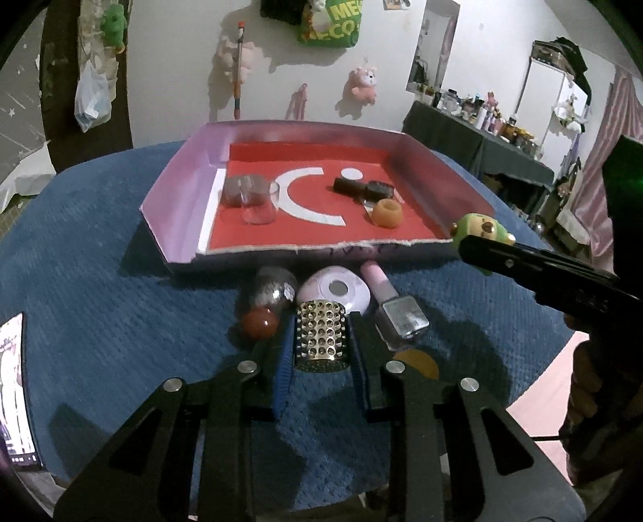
[INFO] the pink case located at x=336, y=291 depth (from camera): 170 mm
[INFO] greater camera distance (the nail polish bottle located at x=392, y=309, the red-floored tray located at x=177, y=192): the red-floored tray
[INFO] point-to-point distance the red-floored tray located at x=177, y=192–the spot at pixel x=433, y=397: 244 mm
[INFO] the red ball located at x=260, y=323 depth: 146 mm
[INFO] which nearer the studded metal cylinder located at x=322, y=335 or the spot at pixel x=433, y=397: the spot at pixel x=433, y=397
